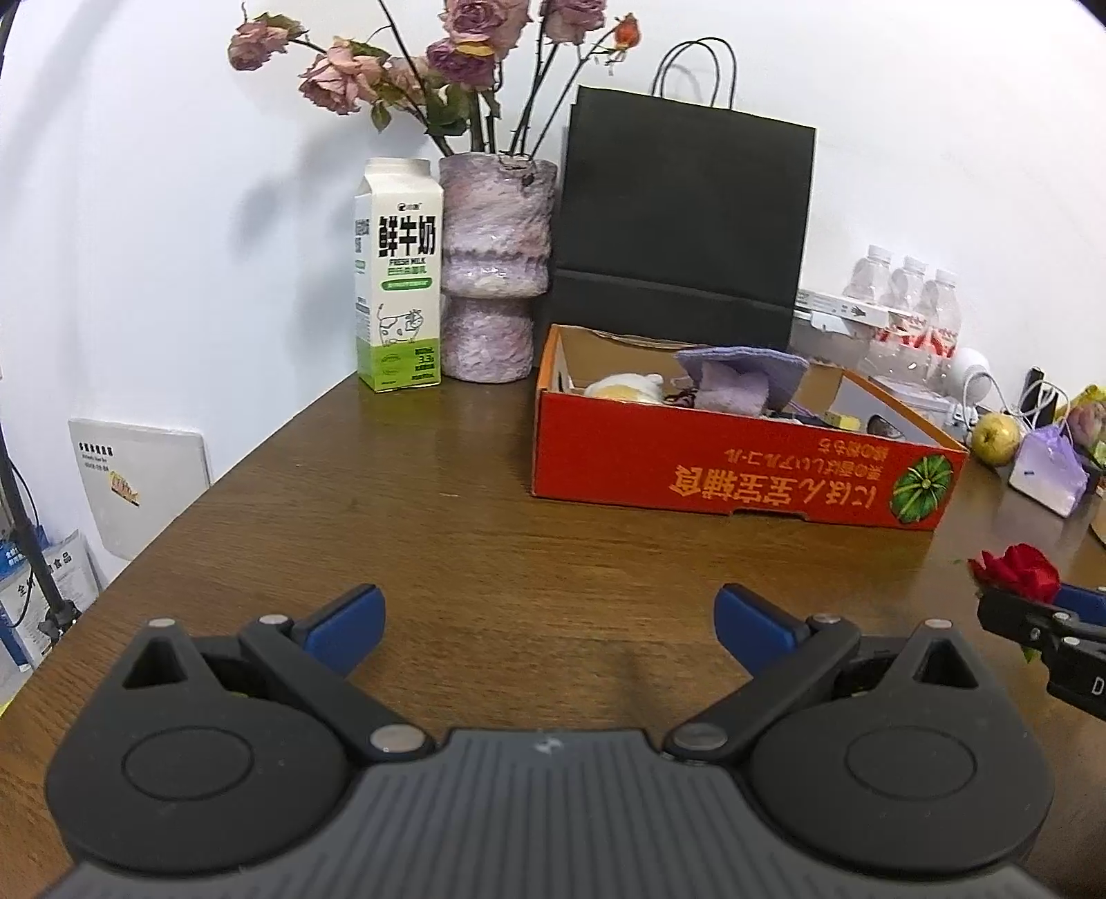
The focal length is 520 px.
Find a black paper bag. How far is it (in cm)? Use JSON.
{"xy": [681, 226], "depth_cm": 46.5}
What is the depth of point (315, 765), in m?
0.050
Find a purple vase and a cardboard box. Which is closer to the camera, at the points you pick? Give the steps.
Purple vase: at (497, 198), depth ~ 44.8 cm
Cardboard box: at (596, 451), depth ~ 31.1 cm
Depths: 31.1 < 44.8
Closer: cardboard box
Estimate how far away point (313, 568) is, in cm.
24.4
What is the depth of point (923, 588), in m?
0.262
